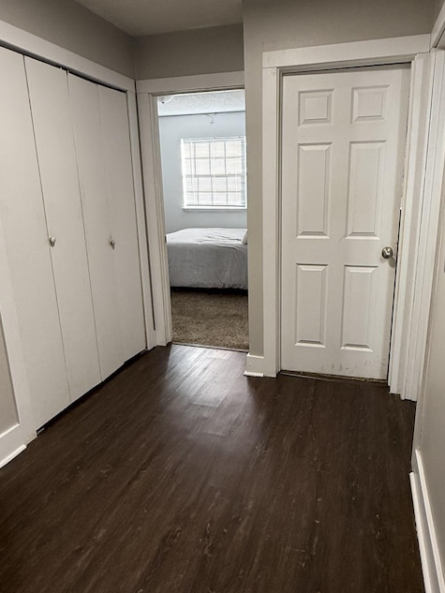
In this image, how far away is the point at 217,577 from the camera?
1409 mm

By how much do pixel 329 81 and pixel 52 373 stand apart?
2.35 meters

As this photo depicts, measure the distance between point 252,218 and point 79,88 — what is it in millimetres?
1294

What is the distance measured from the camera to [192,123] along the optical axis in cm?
625

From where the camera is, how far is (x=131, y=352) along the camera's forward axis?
309 cm

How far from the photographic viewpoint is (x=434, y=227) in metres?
2.06

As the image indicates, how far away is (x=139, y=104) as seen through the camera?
288 centimetres

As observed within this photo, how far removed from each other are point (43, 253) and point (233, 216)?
4458 mm

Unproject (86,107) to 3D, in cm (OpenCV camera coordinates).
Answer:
(-83, -116, 240)

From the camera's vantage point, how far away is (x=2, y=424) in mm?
2029

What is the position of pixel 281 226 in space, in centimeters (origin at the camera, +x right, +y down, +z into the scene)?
(39, -47, 254)

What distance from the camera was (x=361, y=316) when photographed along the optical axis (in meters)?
2.54

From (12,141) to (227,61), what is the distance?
1.51 meters

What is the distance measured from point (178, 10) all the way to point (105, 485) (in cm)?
266

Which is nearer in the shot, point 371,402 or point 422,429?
point 422,429

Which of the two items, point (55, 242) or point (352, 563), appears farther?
point (55, 242)

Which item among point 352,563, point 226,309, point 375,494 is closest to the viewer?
point 352,563

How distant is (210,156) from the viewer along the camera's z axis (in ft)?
20.5

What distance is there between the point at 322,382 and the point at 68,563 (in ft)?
5.71

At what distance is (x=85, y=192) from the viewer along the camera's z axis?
2460 millimetres

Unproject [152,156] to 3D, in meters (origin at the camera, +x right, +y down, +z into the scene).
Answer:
(-0.53, -1.06, 2.95)

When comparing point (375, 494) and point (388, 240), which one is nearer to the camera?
point (375, 494)

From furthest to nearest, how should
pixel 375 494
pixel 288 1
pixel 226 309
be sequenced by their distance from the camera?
pixel 226 309 → pixel 288 1 → pixel 375 494
